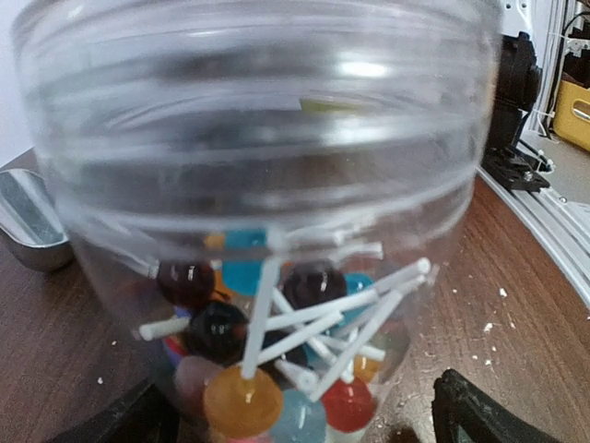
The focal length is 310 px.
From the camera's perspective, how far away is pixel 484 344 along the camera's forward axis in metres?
0.127

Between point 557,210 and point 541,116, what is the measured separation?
41.1 cm

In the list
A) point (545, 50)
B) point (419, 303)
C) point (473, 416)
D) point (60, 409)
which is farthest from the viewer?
point (545, 50)

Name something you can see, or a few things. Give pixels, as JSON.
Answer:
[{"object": "clear jar", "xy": [277, 120]}]

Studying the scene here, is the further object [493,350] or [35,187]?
[35,187]

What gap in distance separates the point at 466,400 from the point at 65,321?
0.186 meters

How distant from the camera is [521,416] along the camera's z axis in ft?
0.306

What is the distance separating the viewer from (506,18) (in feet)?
0.778

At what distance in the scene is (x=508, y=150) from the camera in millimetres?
312

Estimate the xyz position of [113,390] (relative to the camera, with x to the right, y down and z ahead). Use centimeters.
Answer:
(-8.1, 6.9, 10.5)

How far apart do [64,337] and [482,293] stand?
0.757ft

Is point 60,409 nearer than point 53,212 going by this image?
Yes

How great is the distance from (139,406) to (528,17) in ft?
1.445

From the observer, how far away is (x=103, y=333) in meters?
0.128

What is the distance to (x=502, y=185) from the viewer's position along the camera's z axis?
27.8cm

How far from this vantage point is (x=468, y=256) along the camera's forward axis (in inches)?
7.22

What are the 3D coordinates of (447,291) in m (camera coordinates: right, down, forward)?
(0.081, 0.034, 0.159)

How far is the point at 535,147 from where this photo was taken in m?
0.406
